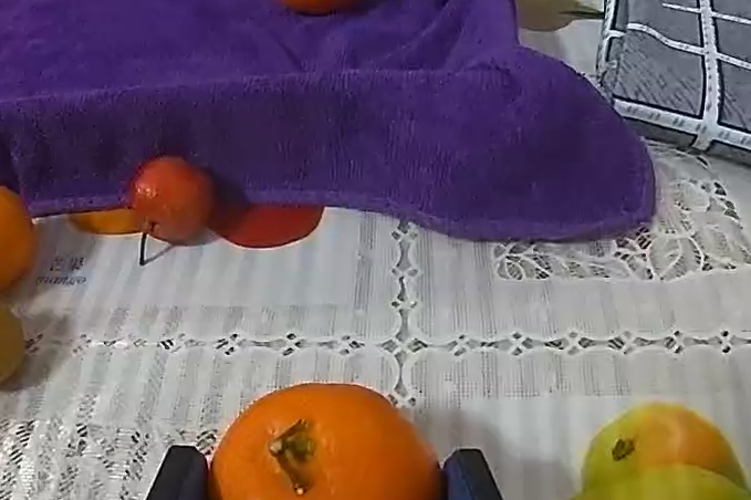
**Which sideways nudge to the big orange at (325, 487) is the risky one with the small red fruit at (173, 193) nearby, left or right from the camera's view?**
left

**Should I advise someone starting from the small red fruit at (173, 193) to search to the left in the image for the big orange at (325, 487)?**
no

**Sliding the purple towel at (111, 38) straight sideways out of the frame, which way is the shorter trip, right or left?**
left

